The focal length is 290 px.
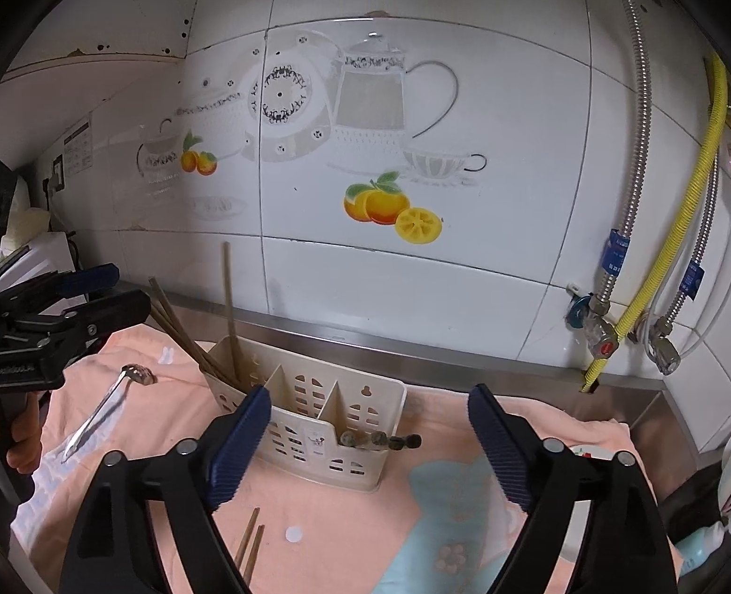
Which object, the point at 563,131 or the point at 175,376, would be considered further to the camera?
the point at 175,376

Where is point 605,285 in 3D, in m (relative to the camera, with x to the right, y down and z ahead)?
(0.245, -0.015, 0.222)

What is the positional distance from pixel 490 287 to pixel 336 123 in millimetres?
229

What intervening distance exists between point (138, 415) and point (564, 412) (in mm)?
616

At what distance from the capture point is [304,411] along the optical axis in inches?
12.29

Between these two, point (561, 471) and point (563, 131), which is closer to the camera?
point (561, 471)

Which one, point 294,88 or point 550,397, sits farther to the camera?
point 550,397

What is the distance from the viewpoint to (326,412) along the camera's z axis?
268 millimetres

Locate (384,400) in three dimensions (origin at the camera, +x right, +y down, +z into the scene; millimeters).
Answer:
(18, 99, 265)

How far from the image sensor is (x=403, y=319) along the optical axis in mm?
333

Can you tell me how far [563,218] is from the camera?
0.23 m

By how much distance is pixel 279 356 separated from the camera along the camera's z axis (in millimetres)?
280

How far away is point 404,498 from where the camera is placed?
27.3cm

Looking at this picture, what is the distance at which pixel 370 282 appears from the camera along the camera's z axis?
319 mm

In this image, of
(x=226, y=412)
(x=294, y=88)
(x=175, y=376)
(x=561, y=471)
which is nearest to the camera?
(x=561, y=471)

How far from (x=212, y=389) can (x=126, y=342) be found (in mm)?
353

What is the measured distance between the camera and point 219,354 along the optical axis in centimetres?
27.1

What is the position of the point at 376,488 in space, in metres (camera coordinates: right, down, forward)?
(0.012, 0.220, 0.282)

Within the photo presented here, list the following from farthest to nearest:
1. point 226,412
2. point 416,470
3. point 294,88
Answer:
point 416,470 > point 226,412 > point 294,88

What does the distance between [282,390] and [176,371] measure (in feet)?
0.75

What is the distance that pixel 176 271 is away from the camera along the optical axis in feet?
1.24

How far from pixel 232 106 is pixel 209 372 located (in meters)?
0.28

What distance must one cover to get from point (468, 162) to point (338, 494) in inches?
14.63
